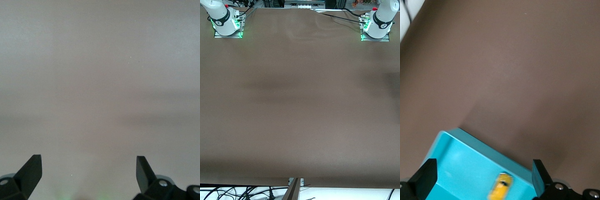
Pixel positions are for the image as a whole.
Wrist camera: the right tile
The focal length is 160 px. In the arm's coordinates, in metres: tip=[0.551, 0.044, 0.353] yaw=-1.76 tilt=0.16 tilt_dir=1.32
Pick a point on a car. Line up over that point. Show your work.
Car: at (501, 187)
Spot straight below the gripper: (510, 112)
Gap right in the picture ≈ -0.031 m
Gap up in the picture ≈ -0.244 m
Picture right, in the arm's axes = (cos(yaw), sin(yaw)) = (cos(-1.76), sin(-1.76)) = (-0.188, -0.982)
Picture up, in the arm's axes = (-sin(yaw), cos(yaw)) = (0.982, -0.188)
Move = gap right × picture right + gap up × picture up = -0.031 × (-0.188, -0.982) + (-0.244) × (0.982, -0.188) = (-0.234, 0.076) m
Goal = tip + move = (0.551, 0.044) + (-0.234, 0.076) = (0.317, 0.120) m
Distance to move = √((-0.234)² + 0.076²) = 0.246 m
Lined up to begin with (within 0.02 m)? 0.246 ≥ 0.02, so no
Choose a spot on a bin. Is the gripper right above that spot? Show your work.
Bin: at (465, 162)
Spot straight below the gripper: (510, 112)
Gap right in the picture ≈ -0.154 m
Gap up in the picture ≈ -0.173 m
Picture right, in the arm's axes = (cos(yaw), sin(yaw)) = (cos(-1.76), sin(-1.76)) = (-0.188, -0.982)
Picture up, in the arm's axes = (-sin(yaw), cos(yaw)) = (0.982, -0.188)
Move = gap right × picture right + gap up × picture up = -0.154 × (-0.188, -0.982) + (-0.173) × (0.982, -0.188) = (-0.141, 0.184) m
Goal = tip + move = (0.551, 0.044) + (-0.141, 0.184) = (0.410, 0.228) m
Distance to move = √((-0.141)² + 0.184²) = 0.232 m
Lined up (within 0.02 m)? 0.232 ≥ 0.02, so no
